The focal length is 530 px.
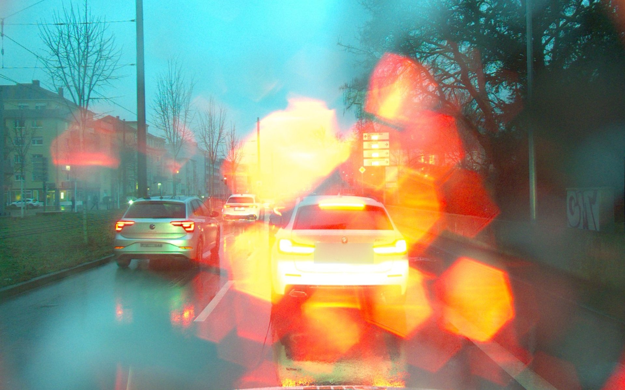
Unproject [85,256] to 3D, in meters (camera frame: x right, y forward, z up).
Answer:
(-5.00, 11.32, -1.32)

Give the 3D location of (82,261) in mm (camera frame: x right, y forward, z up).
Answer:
(-4727, 10568, -1343)

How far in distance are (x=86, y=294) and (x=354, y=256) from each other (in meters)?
4.34

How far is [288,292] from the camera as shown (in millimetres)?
6349

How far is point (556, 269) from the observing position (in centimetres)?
996

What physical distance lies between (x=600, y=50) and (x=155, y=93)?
1931 cm

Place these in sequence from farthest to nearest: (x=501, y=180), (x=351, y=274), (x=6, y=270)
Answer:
(x=501, y=180)
(x=6, y=270)
(x=351, y=274)

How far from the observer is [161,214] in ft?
33.8

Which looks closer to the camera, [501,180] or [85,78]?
[85,78]

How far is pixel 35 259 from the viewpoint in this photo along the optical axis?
1122 cm

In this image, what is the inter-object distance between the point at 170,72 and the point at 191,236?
15512 millimetres

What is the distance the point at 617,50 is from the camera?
27.6 feet

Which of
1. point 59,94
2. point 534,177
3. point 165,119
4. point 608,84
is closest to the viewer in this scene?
point 608,84

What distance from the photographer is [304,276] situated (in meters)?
6.27

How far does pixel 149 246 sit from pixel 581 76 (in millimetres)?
9326

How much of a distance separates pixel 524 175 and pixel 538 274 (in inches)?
197

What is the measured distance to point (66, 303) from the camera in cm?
742

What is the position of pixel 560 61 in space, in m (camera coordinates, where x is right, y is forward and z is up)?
(6.04, 13.06, 3.08)

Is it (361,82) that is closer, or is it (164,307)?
(164,307)

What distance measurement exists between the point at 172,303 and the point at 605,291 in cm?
755

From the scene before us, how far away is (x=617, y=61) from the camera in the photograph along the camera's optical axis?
8.44m

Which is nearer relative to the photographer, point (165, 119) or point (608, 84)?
point (608, 84)

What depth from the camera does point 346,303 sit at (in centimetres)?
622
